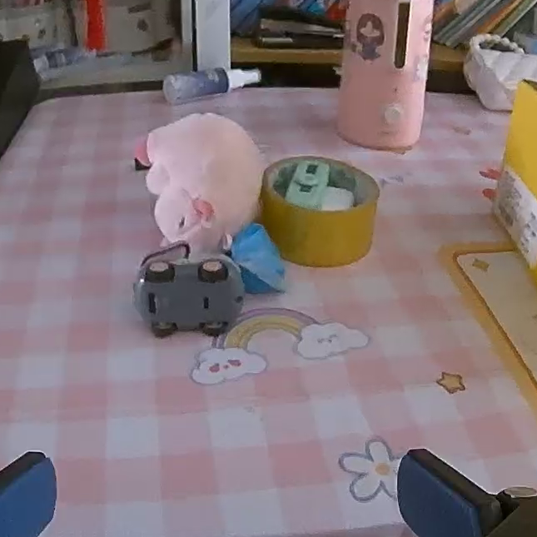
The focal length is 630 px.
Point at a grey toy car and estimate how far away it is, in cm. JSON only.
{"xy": [190, 295], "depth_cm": 34.7}
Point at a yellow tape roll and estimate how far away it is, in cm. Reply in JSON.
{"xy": [320, 212], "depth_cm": 39.7}
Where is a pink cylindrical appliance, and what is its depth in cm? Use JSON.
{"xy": [385, 61], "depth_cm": 52.2}
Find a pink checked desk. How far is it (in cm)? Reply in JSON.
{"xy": [227, 402], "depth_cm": 32.0}
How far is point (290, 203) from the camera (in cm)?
40.4
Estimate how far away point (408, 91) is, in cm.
54.1
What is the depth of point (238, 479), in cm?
28.2
